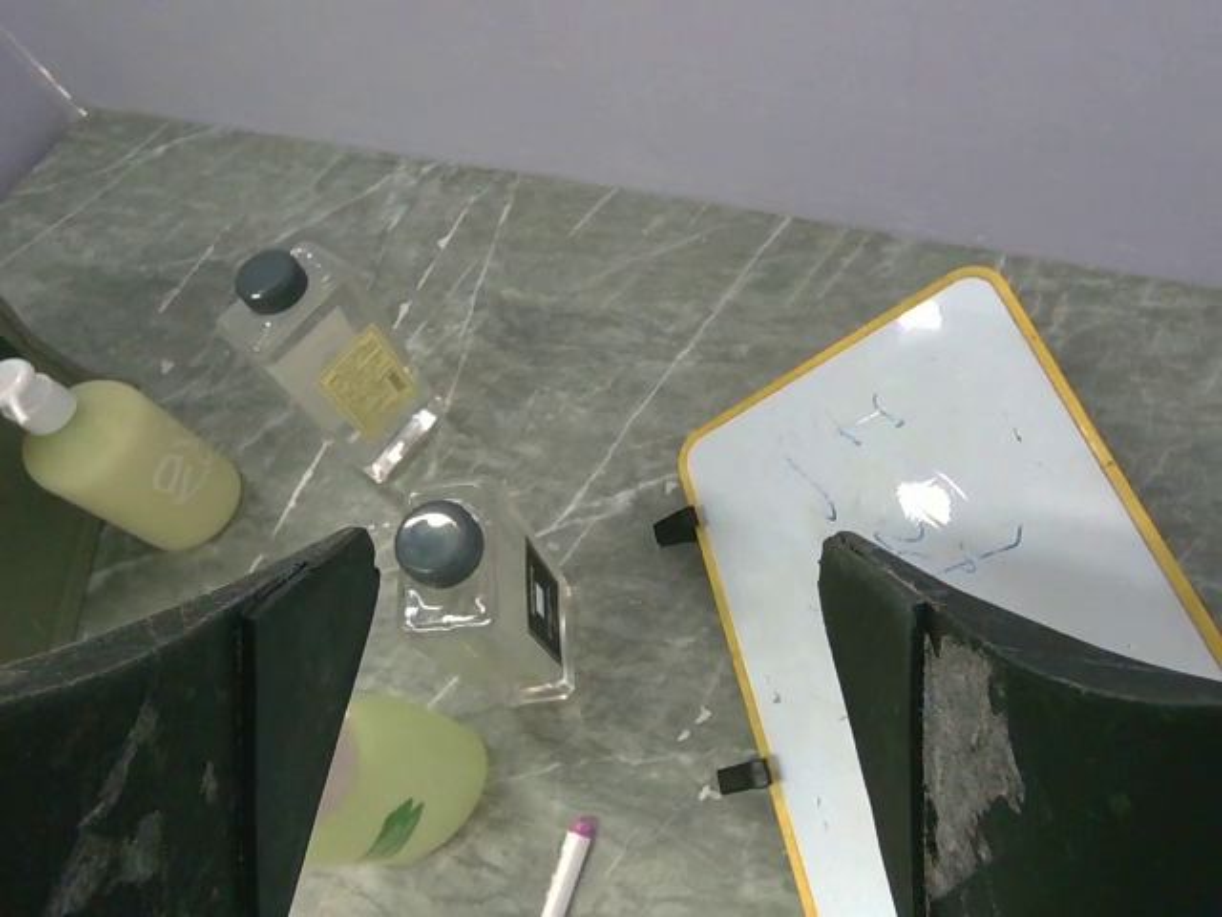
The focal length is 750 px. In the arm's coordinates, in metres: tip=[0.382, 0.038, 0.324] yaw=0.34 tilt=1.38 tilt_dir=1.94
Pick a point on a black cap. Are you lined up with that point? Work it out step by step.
Black cap: at (270, 281)
Spot straight below the gripper: (701, 748)
Gap right in the picture ≈ -0.206 m
Gap up in the picture ≈ 0.211 m
Picture right, in the arm's axes = (cos(yaw), sin(yaw)) = (cos(0.34), sin(0.34)) = (0.943, 0.333)
Picture up, in the arm's axes = (-sin(yaw), cos(yaw)) = (-0.333, 0.943)
Move = gap right × picture right + gap up × picture up = -0.206 × (0.943, 0.333) + 0.211 × (-0.333, 0.943) = (-0.265, 0.130) m
New position = tip + move = (0.382, 0.038) + (-0.265, 0.130) = (0.117, 0.168) m
Distance to move = √((-0.265)² + 0.130²) = 0.295 m
Lined up (within 0.02 m)? 0.295 ≥ 0.02, so no
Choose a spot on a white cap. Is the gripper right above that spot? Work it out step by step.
White cap: at (35, 402)
Spot straight below the gripper: (701, 748)
Gap right in the picture ≈ -0.348 m
Gap up in the picture ≈ 0.164 m
Picture right, in the arm's axes = (cos(yaw), sin(yaw)) = (cos(0.34), sin(0.34)) = (0.943, 0.333)
Picture up, in the arm's axes = (-sin(yaw), cos(yaw)) = (-0.333, 0.943)
Move = gap right × picture right + gap up × picture up = -0.348 × (0.943, 0.333) + 0.164 × (-0.333, 0.943) = (-0.383, 0.039) m
New position = tip + move = (0.382, 0.038) + (-0.383, 0.039) = (-0.001, 0.077) m
Distance to move = √((-0.383)² + 0.039²) = 0.385 m
Lined up (within 0.02 m)? 0.385 ≥ 0.02, so no
